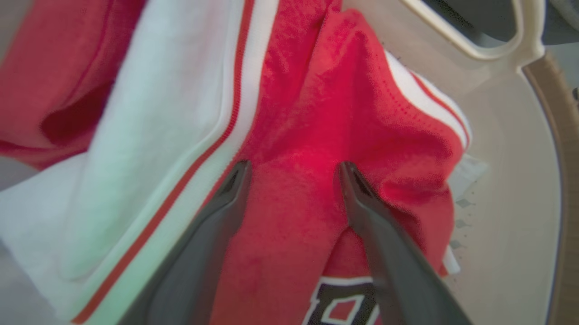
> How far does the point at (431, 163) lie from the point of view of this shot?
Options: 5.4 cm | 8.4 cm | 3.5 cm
8.4 cm
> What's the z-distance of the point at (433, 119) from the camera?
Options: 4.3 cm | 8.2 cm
8.2 cm
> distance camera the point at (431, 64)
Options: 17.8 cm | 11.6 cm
11.6 cm
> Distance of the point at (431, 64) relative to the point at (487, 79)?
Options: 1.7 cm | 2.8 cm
2.8 cm
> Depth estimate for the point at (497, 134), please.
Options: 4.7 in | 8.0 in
4.7 in
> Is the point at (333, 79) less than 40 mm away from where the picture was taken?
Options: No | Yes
No
